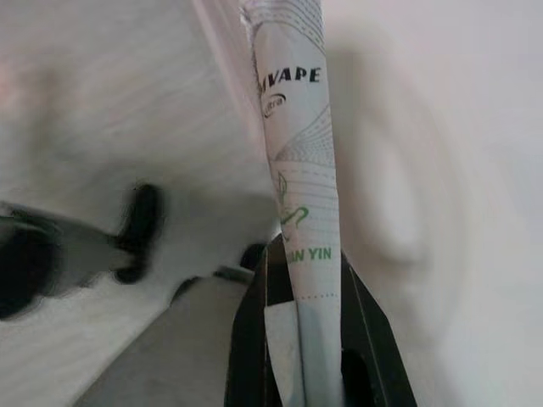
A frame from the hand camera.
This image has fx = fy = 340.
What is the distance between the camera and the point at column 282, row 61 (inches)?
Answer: 2.5 in or so.
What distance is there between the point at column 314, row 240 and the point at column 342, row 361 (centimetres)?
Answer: Looks like 2.3 cm.
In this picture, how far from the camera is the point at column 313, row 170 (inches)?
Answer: Its depth is about 2.5 in.
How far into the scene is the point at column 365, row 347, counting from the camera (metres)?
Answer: Depth: 0.062 m.
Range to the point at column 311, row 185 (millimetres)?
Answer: Somewhere near 64 mm.
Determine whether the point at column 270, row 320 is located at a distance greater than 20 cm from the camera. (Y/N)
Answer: N.
